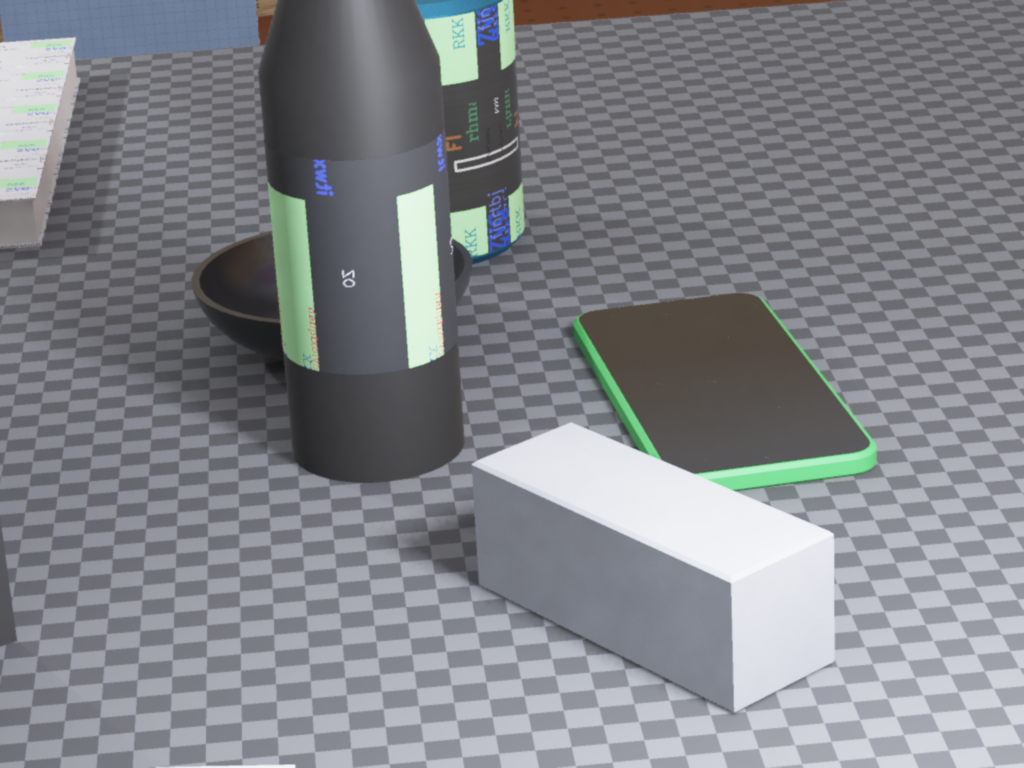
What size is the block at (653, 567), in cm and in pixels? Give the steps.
True size ≈ 12.2 cm
Edge pixels: (473, 491), (833, 643)
Size in pixels = √((833 - 473)² + (643 - 491)²) = 391 px
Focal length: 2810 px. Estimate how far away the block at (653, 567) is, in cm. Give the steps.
Distance = focal length · true size / size in pixels = 2810 · 12.2 / 391 = 87.7 cm
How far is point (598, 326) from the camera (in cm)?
104.5
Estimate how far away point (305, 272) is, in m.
0.926
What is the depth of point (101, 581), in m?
0.893
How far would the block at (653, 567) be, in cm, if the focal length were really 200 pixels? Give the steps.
Distance = focal length · true size / size in pixels = 200 · 12.2 / 391 = 6.2 cm
